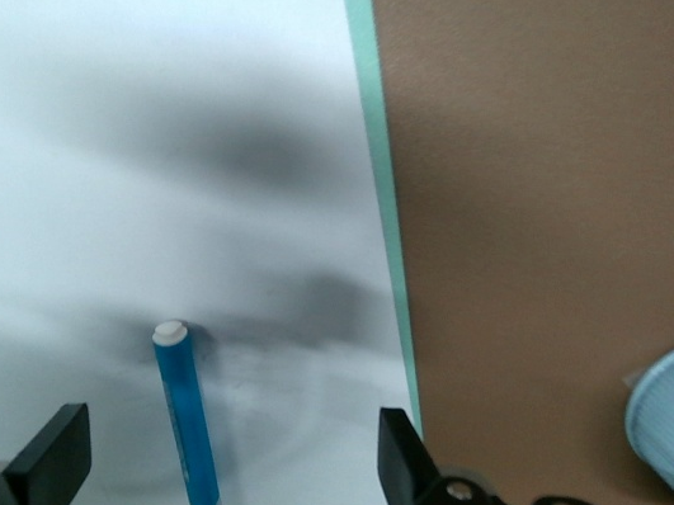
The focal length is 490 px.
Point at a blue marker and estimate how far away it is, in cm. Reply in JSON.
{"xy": [187, 430], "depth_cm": 22.3}
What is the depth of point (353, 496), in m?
0.25
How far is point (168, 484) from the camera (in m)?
0.25
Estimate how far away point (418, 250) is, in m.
0.21
